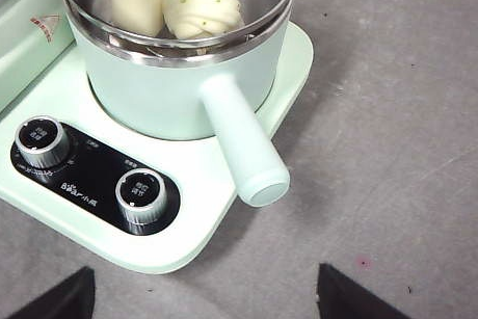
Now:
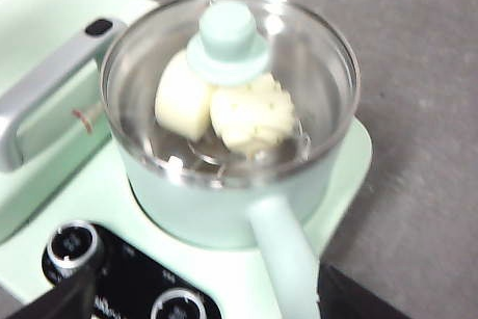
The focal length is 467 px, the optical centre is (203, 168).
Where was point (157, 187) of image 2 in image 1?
[116, 73]
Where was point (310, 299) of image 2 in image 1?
[252, 152]
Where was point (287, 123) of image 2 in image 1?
[232, 16]
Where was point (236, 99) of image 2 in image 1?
out of view
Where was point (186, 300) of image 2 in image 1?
[147, 175]
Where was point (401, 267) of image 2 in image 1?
[340, 159]
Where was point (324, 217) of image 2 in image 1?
[270, 109]
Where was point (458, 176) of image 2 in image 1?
[391, 82]
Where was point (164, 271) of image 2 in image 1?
[126, 159]
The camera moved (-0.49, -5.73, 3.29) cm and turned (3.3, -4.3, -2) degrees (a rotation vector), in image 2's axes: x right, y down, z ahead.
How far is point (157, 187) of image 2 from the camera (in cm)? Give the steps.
In image 1: (116, 73)
Lens distortion: small
Without the rotation = (116, 73) rotated by (-3.3, 4.3, 2) degrees = (155, 99)
Shift in y = 99 - 187 = -88 px
Pixels from centre = 99 - 168 = -69 px
Depth = (focal length × move down - pixels from centre × move ahead) / shift = (467 × (-5.73) - (-69) × 3.29) / (-88) = (-2675.91 - (-227.01)) / (-88) = -2448.9 / (-88) = 27.8 cm
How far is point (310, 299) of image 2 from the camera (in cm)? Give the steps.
In image 1: (252, 152)
Lens distortion: small
Without the rotation = (252, 152) rotated by (-3.3, 4.3, 2) degrees = (288, 181)
Shift in y = 181 - 299 = -118 px
Pixels from centre = 181 - 168 = 13 px
Depth = (focal length × move down - pixels from centre × move ahead) / shift = (467 × (-5.73) - 13 × 3.29) / (-118) = (-2675.91 - 42.77) / (-118) = -2718.68 / (-118) = 23.0 cm
